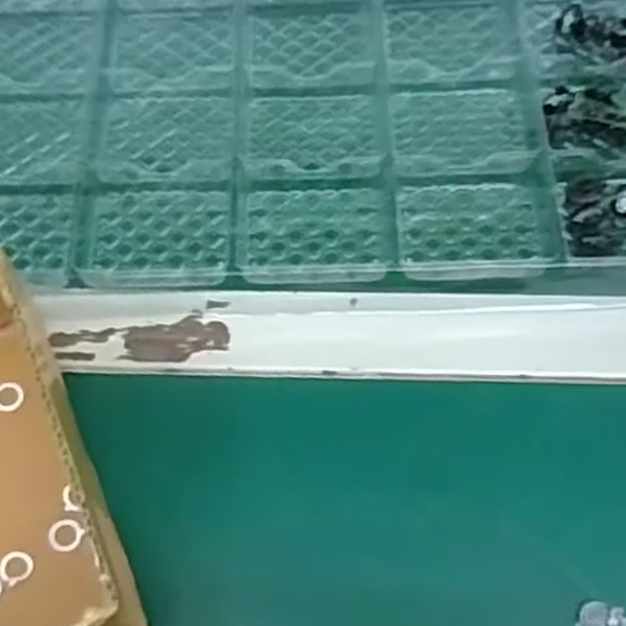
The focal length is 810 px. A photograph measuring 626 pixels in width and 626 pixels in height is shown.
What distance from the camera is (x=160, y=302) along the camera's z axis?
0.363 m

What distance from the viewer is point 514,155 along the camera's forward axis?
400 millimetres

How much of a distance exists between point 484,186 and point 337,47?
0.397 ft

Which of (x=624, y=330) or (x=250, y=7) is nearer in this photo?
(x=624, y=330)

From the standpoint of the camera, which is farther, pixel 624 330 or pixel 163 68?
pixel 163 68

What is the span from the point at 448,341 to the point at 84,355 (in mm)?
159

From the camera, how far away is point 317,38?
17.76 inches

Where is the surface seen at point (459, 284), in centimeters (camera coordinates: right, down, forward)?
(6.5, -1.1, 36.3)

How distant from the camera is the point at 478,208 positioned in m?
0.385

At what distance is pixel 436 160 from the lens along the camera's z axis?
1.318ft

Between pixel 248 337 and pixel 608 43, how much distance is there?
0.791 ft

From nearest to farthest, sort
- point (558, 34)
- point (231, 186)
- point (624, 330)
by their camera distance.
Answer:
point (624, 330) < point (231, 186) < point (558, 34)

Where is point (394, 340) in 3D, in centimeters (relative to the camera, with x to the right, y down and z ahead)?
(3.5, 1.3, 35.4)

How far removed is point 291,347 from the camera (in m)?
0.354

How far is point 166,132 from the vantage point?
413 mm

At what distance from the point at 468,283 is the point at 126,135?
184 millimetres

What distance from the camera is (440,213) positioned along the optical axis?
38.5 cm

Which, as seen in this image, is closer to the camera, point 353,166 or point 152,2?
point 353,166

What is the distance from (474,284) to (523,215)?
0.044m

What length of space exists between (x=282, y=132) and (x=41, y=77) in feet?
0.431

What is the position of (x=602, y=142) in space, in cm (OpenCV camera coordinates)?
(13.8, -7.9, 40.1)

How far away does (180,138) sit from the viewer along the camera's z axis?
16.19 inches

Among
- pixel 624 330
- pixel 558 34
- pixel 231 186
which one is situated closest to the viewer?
pixel 624 330
